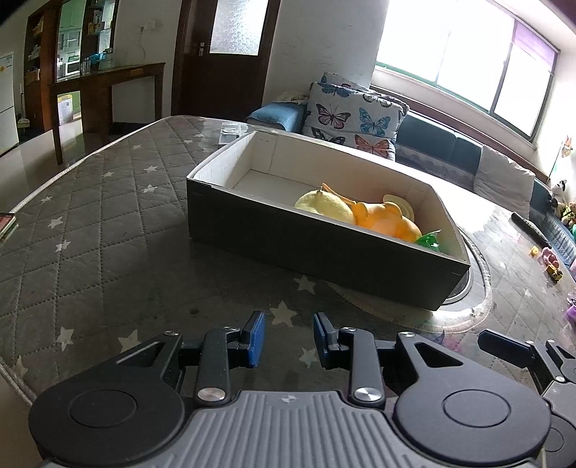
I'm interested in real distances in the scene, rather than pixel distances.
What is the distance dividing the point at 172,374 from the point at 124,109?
9.535ft

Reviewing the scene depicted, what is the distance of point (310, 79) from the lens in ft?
5.443

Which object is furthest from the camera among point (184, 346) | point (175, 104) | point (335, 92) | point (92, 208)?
point (175, 104)

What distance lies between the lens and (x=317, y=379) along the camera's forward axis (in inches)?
7.12

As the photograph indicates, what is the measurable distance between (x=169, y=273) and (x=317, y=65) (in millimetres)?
1954

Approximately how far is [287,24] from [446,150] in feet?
4.847

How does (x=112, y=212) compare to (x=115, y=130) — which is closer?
(x=112, y=212)

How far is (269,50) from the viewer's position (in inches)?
61.82

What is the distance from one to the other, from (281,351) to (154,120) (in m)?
2.607

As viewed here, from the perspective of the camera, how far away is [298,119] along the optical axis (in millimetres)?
1460

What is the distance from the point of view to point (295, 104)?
1.483 m

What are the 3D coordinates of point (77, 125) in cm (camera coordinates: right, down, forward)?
(-270.5, -162.9, 229.0)

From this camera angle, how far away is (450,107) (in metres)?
1.906

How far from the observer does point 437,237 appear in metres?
0.286

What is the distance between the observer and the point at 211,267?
244 mm

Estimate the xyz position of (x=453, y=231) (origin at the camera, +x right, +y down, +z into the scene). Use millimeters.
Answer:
(178, -24, 254)

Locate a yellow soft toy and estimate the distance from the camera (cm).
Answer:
(384,221), 26.6 cm

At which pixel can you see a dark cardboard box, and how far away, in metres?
(317, 245), 0.228 metres

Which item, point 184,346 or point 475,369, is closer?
point 475,369
